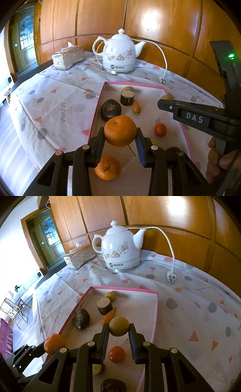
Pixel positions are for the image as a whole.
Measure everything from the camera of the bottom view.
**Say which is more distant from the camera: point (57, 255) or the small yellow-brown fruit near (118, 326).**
Probably point (57, 255).

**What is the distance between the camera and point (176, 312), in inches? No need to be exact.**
Point (176, 312) sits about 7 inches away.

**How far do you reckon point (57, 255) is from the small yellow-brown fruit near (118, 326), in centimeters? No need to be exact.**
Around 419 centimeters.

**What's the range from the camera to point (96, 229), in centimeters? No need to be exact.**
46 centimeters.

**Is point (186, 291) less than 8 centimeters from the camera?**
nope

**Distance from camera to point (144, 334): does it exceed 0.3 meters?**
nope

